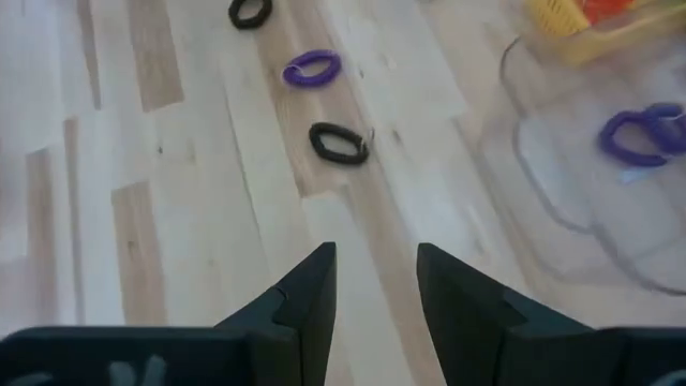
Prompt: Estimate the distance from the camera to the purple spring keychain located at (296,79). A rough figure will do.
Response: 34 centimeters.

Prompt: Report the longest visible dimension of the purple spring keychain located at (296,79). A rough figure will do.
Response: 6 centimeters.

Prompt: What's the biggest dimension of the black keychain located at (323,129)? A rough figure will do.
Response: 6 centimeters.

